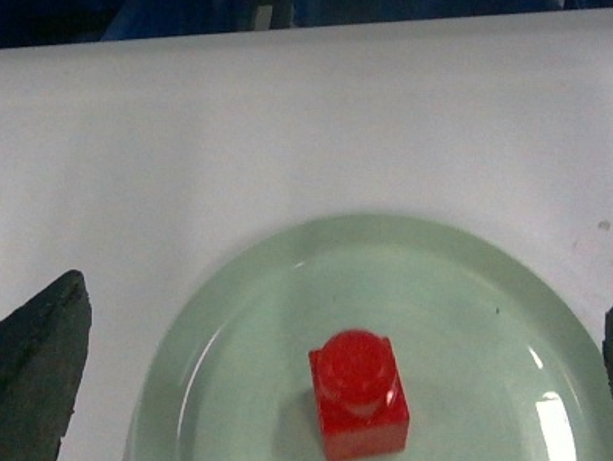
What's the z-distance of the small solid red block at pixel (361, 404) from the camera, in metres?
0.201 metres
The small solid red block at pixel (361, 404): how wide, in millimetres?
30 millimetres
